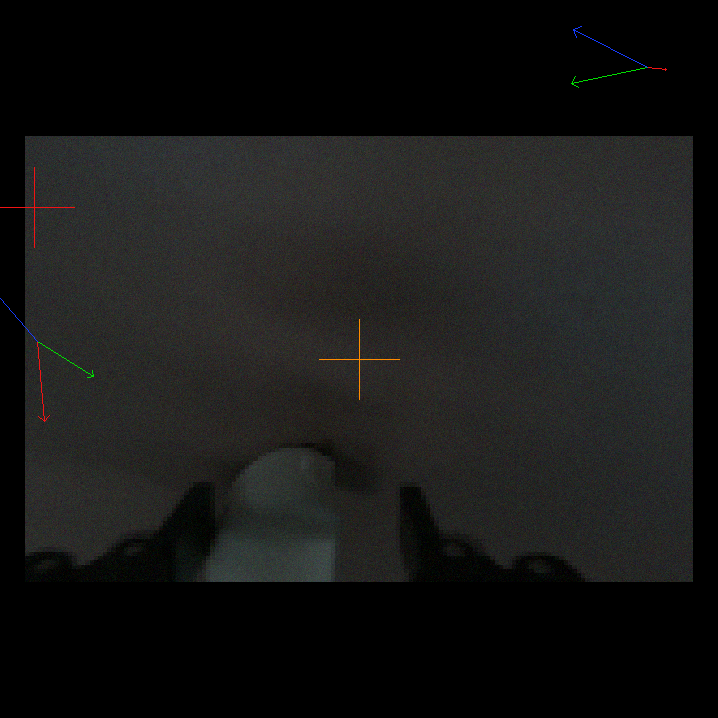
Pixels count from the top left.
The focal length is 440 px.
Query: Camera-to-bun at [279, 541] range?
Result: Approximately 5 inches.
